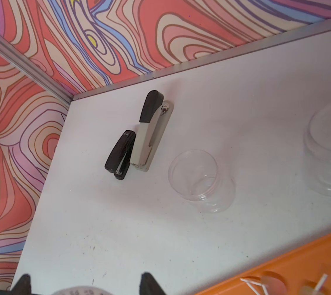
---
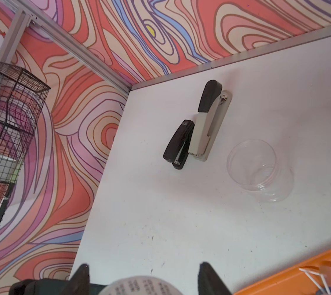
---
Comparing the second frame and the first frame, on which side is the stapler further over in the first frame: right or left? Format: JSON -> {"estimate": "left"}
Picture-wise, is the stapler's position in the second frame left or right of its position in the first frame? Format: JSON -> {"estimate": "right"}
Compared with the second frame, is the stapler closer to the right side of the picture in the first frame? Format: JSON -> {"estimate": "no"}
